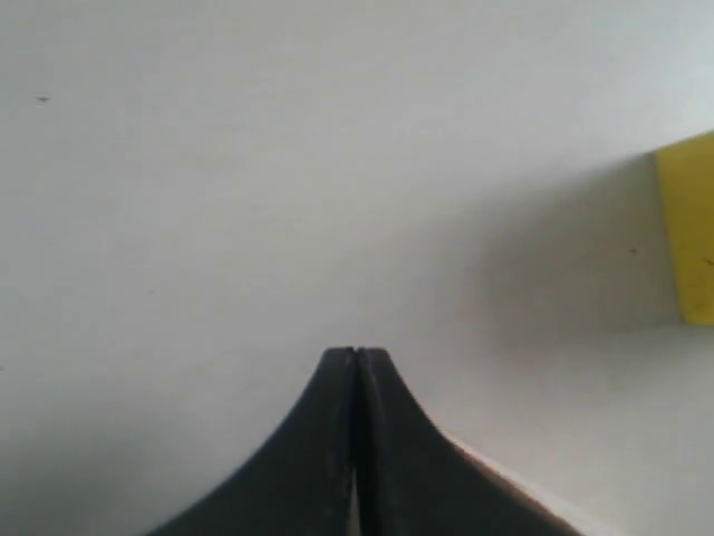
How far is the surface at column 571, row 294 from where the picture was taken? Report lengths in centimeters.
about 17.6 cm

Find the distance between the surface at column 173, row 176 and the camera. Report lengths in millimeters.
about 152 mm

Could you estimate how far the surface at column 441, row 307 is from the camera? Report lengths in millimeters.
about 166 mm

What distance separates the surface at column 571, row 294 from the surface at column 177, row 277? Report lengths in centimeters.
about 12.0 cm

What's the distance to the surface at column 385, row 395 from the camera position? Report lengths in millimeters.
about 94 mm

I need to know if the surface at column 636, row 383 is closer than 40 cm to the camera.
yes

